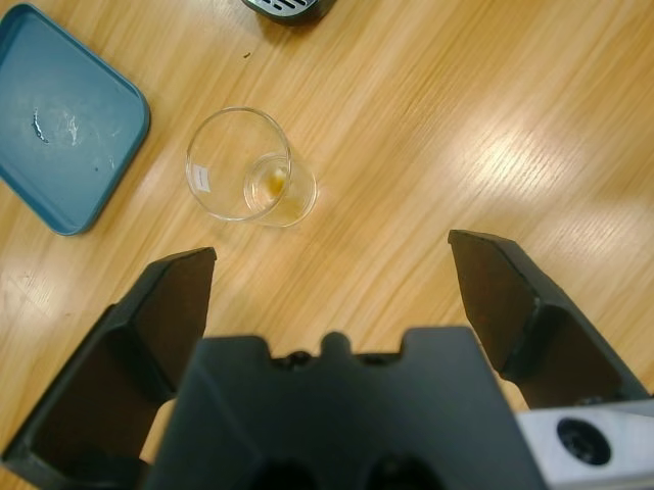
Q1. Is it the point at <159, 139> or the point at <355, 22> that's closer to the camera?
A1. The point at <355, 22> sits closer.

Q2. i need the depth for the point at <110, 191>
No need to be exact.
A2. That's 298 mm.

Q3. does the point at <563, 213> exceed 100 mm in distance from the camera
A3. yes

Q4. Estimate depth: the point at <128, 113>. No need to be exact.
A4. It's roughly 293 mm from the lens.

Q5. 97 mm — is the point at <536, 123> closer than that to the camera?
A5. no

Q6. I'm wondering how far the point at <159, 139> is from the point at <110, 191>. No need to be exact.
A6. Around 72 mm.

